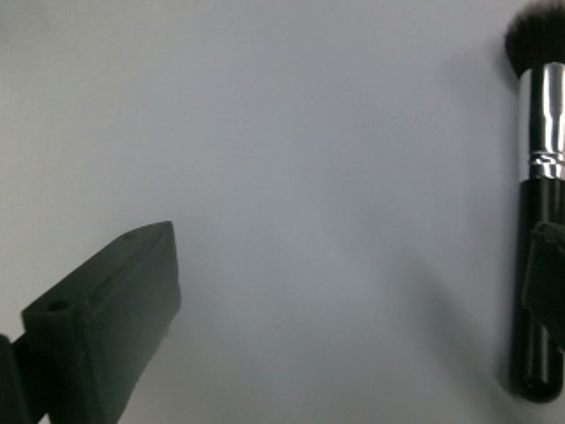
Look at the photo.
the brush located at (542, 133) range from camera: 14.2 centimeters
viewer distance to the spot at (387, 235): 16.0 centimeters
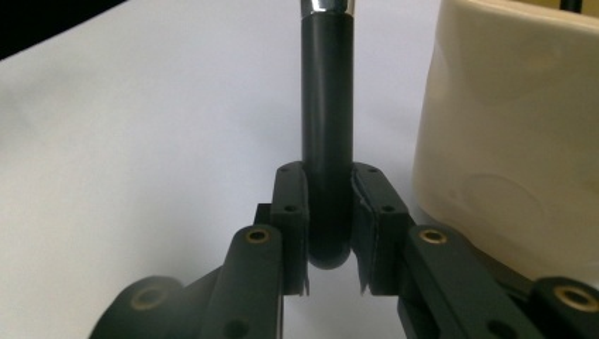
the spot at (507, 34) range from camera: 7.1 centimeters
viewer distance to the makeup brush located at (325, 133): 8.0 centimeters
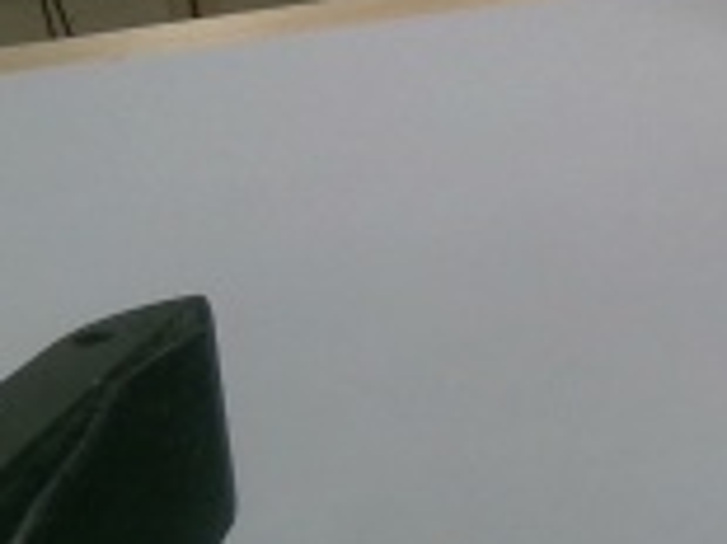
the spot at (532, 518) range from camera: 22.2 centimeters
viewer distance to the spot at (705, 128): 37.6 centimeters
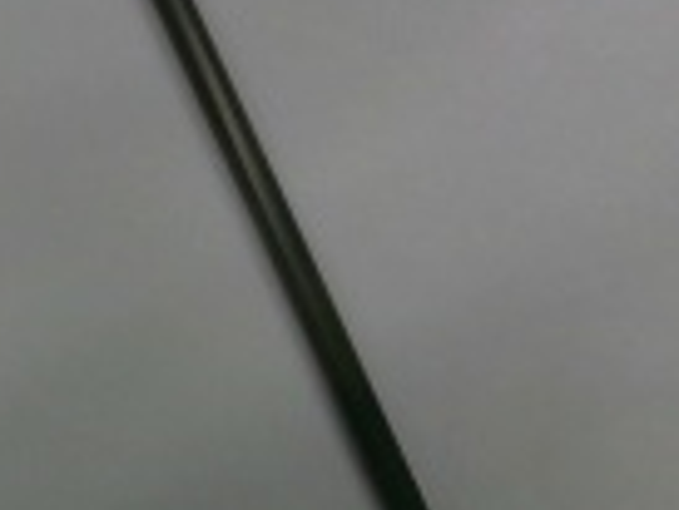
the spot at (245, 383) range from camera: 16.3 centimeters
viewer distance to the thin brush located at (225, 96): 16.5 centimeters
